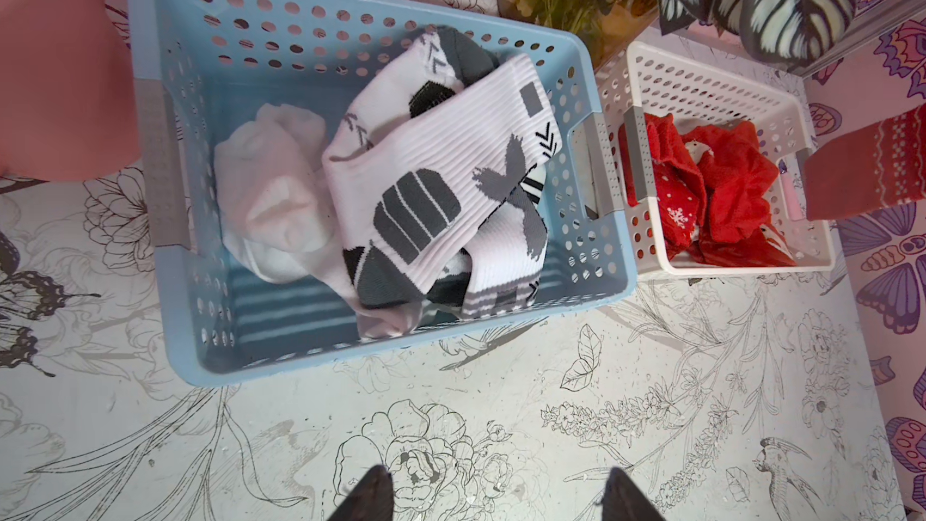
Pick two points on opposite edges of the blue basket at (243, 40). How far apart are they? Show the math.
Real size ~ 29.6 cm
Edge pixels: (146, 179), (601, 107)
Apparent size = sqrt((601 - 146)**2 + (179 - 107)**2) = 461 px
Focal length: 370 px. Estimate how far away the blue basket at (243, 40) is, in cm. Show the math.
Distance from the camera = focal length * real size / apparent size = 370 * 29.6 / 461 = 23.8 cm
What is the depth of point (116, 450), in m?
0.215
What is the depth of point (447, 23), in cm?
26.4
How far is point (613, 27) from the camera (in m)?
0.335
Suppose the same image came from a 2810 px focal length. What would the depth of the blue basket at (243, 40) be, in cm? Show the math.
Distance from the camera = focal length * real size / apparent size = 2810 * 29.6 / 461 = 180.4 cm
